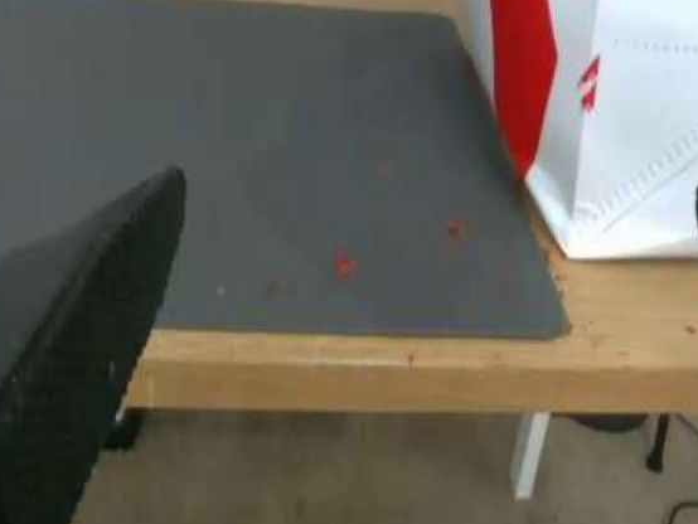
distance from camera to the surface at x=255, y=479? Maybe 1.259m.
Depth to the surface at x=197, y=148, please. About 0.391m.
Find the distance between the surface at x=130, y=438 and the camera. That's 1.298m.
